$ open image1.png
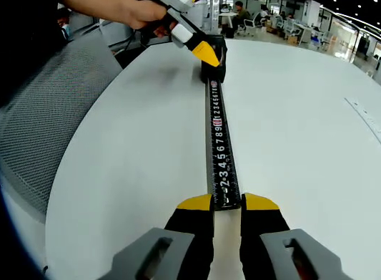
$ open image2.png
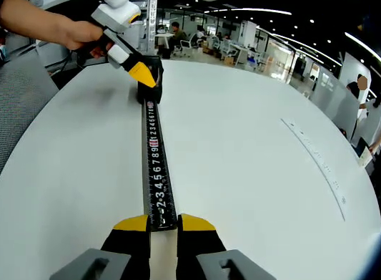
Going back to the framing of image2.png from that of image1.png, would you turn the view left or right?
right
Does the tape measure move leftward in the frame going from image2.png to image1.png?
no
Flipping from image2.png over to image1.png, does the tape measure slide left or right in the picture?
right
